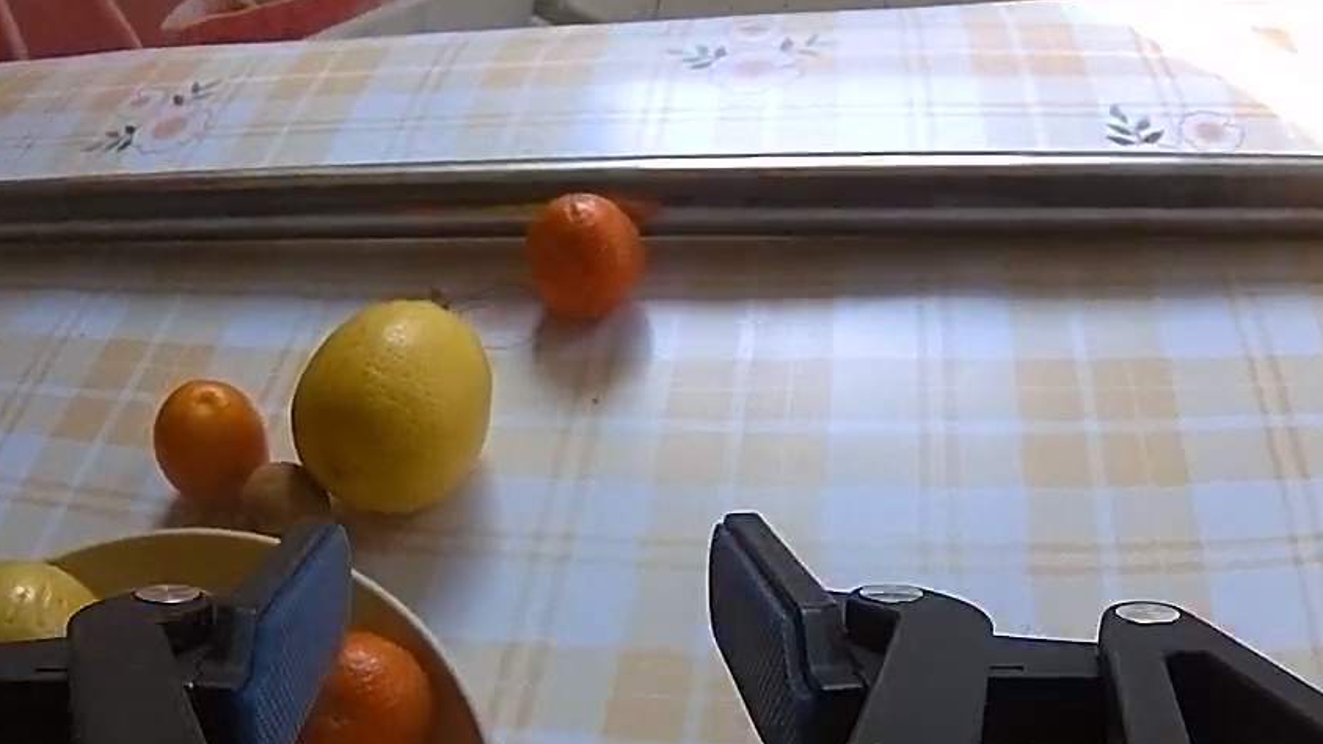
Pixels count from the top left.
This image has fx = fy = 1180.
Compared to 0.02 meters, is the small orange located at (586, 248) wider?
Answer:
Yes.
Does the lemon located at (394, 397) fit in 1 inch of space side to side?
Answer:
No.
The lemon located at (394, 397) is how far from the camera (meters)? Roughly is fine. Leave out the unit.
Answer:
0.32
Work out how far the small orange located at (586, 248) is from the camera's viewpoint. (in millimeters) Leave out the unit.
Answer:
370
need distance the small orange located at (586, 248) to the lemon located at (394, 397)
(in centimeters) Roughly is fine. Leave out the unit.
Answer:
9
